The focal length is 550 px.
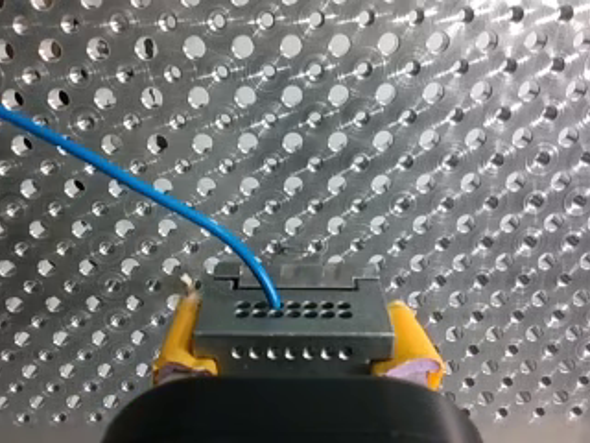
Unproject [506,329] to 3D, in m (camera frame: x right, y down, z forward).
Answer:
(0.107, 0.055, 0.283)

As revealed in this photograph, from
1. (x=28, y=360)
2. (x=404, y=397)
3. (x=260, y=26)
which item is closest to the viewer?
(x=404, y=397)

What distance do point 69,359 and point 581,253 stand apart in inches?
10.30

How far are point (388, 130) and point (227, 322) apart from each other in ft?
0.50

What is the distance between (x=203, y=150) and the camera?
0.25m

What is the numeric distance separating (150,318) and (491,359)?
17.7 cm

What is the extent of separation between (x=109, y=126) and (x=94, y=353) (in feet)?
0.39

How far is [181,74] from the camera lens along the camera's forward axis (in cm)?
23.8

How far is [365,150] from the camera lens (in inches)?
9.83

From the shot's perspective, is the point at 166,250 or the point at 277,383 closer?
the point at 277,383

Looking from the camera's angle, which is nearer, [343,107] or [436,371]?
[436,371]

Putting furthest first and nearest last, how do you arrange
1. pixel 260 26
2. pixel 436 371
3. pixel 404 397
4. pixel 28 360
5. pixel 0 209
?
pixel 28 360 > pixel 0 209 > pixel 260 26 > pixel 436 371 > pixel 404 397

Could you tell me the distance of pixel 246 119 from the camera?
0.24m

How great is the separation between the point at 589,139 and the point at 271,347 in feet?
0.65

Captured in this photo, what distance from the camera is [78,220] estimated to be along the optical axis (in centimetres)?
26.0

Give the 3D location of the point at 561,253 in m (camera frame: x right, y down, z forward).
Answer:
(0.127, 0.016, 0.268)

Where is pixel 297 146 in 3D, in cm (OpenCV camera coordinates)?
(0.1, -3.3, 24.9)

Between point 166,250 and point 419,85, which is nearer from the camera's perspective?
point 419,85

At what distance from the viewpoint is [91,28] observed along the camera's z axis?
0.756 ft

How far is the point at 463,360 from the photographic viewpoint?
0.29 m

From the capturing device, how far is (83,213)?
258mm

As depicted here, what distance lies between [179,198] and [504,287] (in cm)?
16.3

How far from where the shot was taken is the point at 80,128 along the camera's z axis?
245 millimetres
